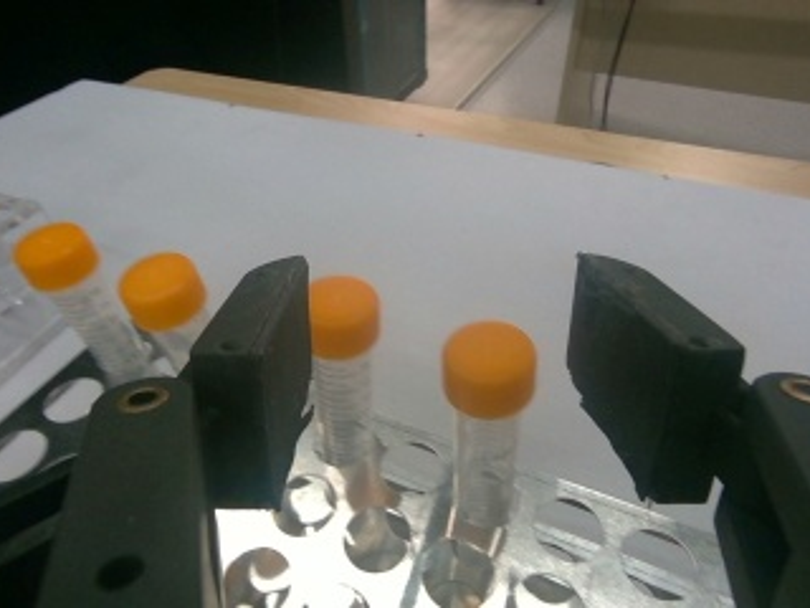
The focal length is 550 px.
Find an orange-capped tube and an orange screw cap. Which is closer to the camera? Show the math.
Orange-capped tube: at (489, 350), depth ≈ 12.0 cm
Orange screw cap: at (56, 259), depth ≈ 15.9 cm
Comparison: 12.0 < 15.9
Answer: orange-capped tube
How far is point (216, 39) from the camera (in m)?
1.25
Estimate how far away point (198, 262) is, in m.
0.36
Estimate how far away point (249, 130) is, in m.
0.50
